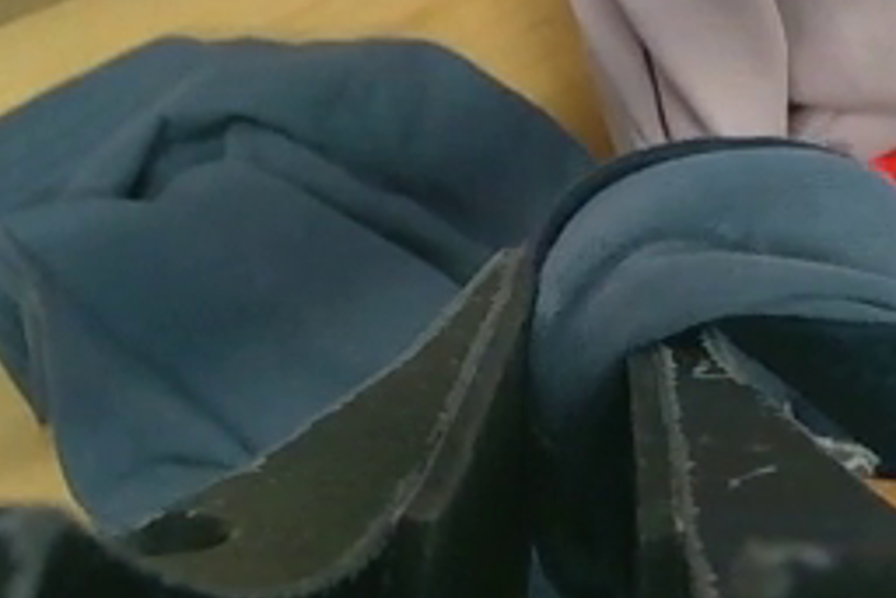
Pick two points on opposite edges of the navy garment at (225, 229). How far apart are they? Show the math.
Real size ≈ 18.0 cm
Opposite edges: (0, 363), (485, 75)
Size in the image = √((485 − 0)² + (363 − 75)²) = 564 px
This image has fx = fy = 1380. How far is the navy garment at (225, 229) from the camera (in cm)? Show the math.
Distance = focal length × real size ÷ size in the image = 1380 × 18.0 ÷ 564 = 44.0 cm
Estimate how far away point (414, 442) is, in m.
0.09
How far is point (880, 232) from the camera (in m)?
0.14
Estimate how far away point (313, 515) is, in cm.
7.8
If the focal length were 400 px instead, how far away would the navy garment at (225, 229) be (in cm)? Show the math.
Distance = focal length × real size ÷ size in the image = 400 × 18.0 ÷ 564 = 12.8 cm
